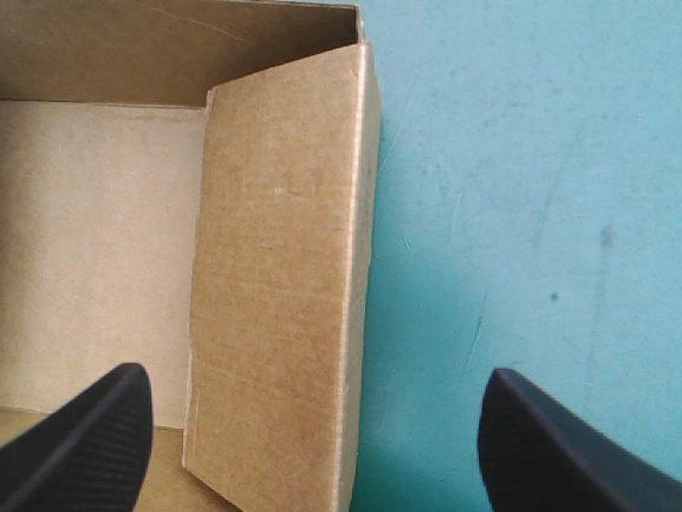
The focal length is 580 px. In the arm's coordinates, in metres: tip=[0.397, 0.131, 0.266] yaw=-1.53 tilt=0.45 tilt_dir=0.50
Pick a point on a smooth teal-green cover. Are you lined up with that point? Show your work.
Smooth teal-green cover: at (531, 220)
Spot straight below the gripper: (382, 331)
Offset right in the image ≈ 0.071 m
Offset up in the image ≈ 0.058 m
Image right, in the arm's axes = (cos(yaw), sin(yaw)) = (cos(-1.53), sin(-1.53)) = (0.041, -0.999)
Image up, in the arm's axes = (-sin(yaw), cos(yaw)) = (0.999, 0.041)
Move = offset right × image right + offset up × image up = 0.071 × (0.041, -0.999) + 0.058 × (0.999, 0.041) = (0.061, -0.069) m
New position = tip + move = (0.397, 0.131) + (0.061, -0.069) = (0.458, 0.062) m
Distance to move = √(0.061² + (-0.069)²) = 0.092 m
Lined up (within 0.02 m)? 0.092 ≥ 0.02, so no
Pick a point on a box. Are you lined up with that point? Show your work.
Box: at (163, 161)
Spot straight below the gripper: (382, 331)
Offset right in the image ≈ -0.121 m
Offset up in the image ≈ 0.089 m
Image right, in the arm's axes = (cos(yaw), sin(yaw)) = (cos(-1.53), sin(-1.53)) = (0.041, -0.999)
Image up, in the arm's axes = (-sin(yaw), cos(yaw)) = (0.999, 0.041)
Move = offset right × image right + offset up × image up = -0.121 × (0.041, -0.999) + 0.089 × (0.999, 0.041) = (0.084, 0.125) m
New position = tip + move = (0.397, 0.131) + (0.084, 0.125) = (0.481, 0.256) m
Distance to move = √(0.084² + 0.125²) = 0.151 m
Lined up (within 0.02 m)? 0.151 ≥ 0.02, so no
